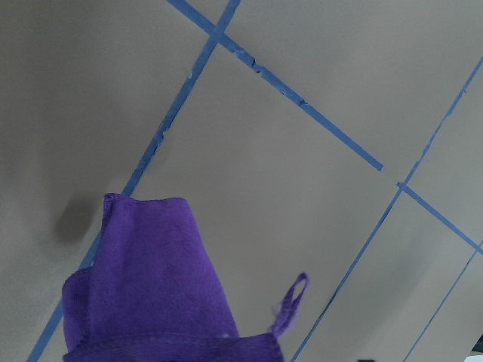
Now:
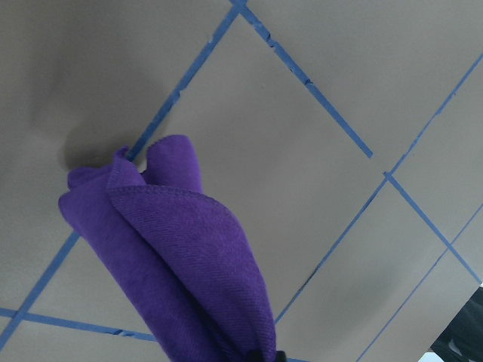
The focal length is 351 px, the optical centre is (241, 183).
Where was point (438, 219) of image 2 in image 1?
[463, 223]
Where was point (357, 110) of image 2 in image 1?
[360, 124]
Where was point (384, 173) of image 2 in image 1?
[398, 184]
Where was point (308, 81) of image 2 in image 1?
[302, 102]
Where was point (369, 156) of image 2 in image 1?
[379, 169]
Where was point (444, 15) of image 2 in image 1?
[443, 12]
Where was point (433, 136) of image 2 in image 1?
[447, 138]
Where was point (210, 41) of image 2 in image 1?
[190, 76]
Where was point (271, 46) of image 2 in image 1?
[257, 71]
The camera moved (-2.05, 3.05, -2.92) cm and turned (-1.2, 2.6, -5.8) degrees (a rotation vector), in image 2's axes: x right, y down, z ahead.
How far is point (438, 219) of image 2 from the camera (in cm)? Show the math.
Same point in image 1: (463, 223)
Lens distortion: small
Corrected for the turn = (463, 223) rotated by (1.2, -2.6, 5.8) degrees = (436, 235)
Disparity in y = 235 − 219 = 16 px
Pixels from centre = 235 − 183 = 52 px
Depth = (focal length × move down − pixels from centre × move ahead) ÷ disparity = (351 × 3.05 − 52 × (-2.92)) ÷ 16 = (1070.55 − (-151.84)) ÷ 16 = 1222.39 ÷ 16 = 76.4 cm
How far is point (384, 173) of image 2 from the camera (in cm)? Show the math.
Same point in image 1: (398, 184)
Lens distortion: small
Corrected for the turn = (398, 184) rotated by (1.2, -2.6, 5.8) degrees = (379, 191)
Disparity in y = 191 − 173 = 18 px
Pixels from centre = 191 − 183 = 8 px
Depth = (focal length × move down − pixels from centre × move ahead) ÷ disparity = (351 × 3.05 − 8 × (-2.92)) ÷ 18 = (1070.55 − (-23.36)) ÷ 18 = 1093.91 ÷ 18 = 60.8 cm
